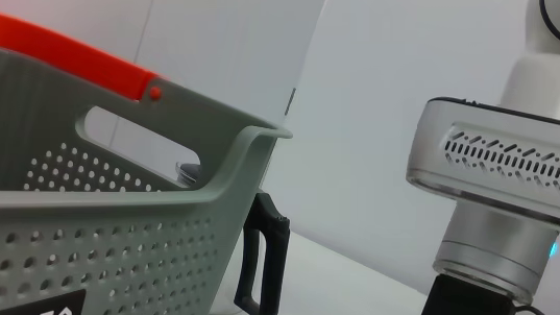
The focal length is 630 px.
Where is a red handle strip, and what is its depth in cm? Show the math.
Position in the image: (45, 42)
Edge pixels: (45, 62), (55, 31)
Size in the image = √((55 − 45)² + (62 − 31)²) = 33 px
True size ≈ 2.3 cm
Depth = focal length × true size / size in the image = 630 × 2.3 / 33 = 43.9 cm
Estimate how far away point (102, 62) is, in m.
0.45
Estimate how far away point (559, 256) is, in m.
0.84
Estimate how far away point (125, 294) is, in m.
0.29
